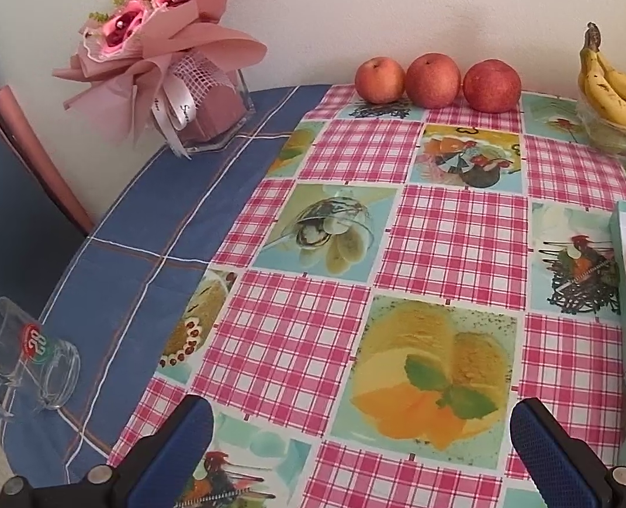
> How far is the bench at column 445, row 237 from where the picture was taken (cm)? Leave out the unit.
29.6
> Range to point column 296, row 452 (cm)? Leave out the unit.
21.7
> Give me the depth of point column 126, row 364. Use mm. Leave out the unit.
309
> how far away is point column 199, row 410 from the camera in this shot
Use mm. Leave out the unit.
94
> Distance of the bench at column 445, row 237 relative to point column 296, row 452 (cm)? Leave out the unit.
21.2
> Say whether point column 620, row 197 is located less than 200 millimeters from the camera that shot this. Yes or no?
no
